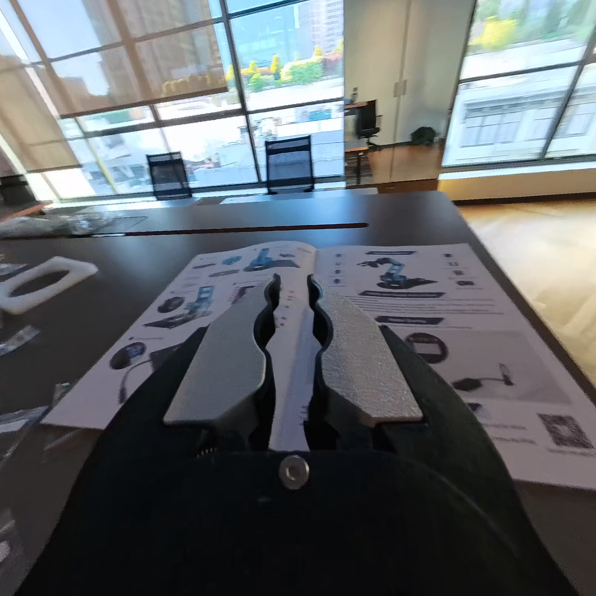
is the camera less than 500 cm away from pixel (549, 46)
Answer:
yes
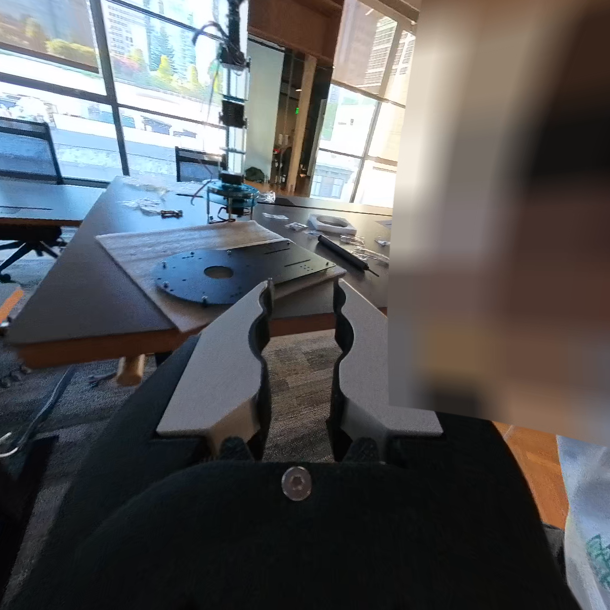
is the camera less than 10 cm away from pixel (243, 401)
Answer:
yes
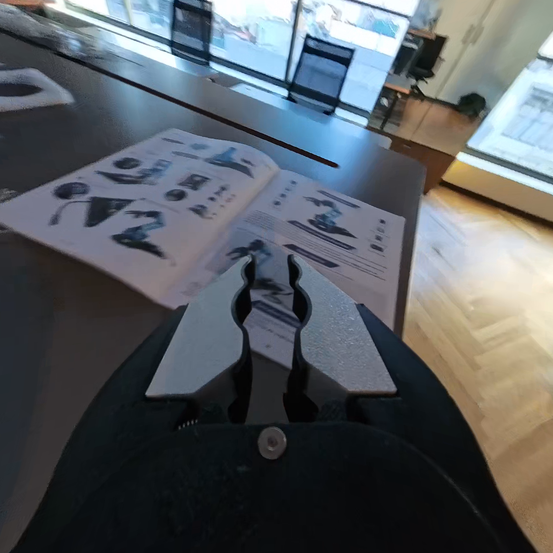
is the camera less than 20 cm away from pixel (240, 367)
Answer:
yes
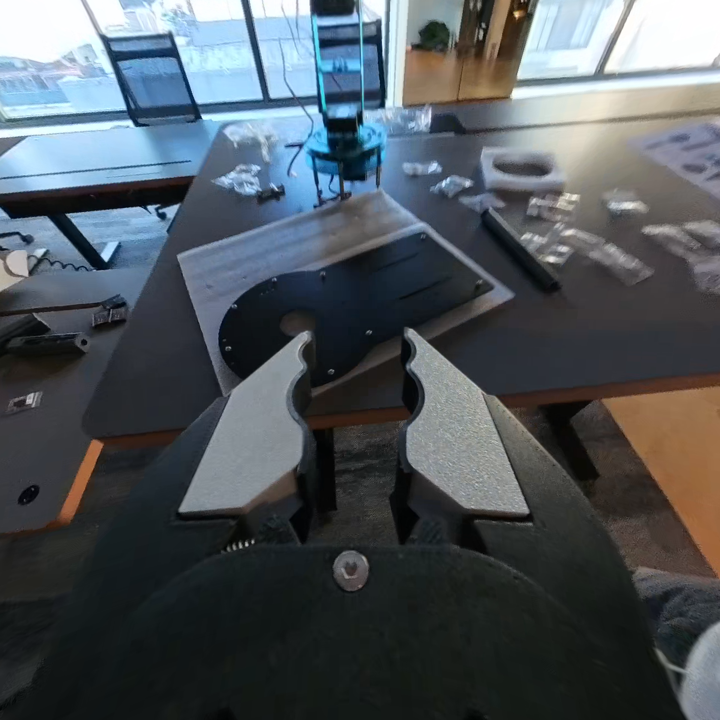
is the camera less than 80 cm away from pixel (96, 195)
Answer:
no
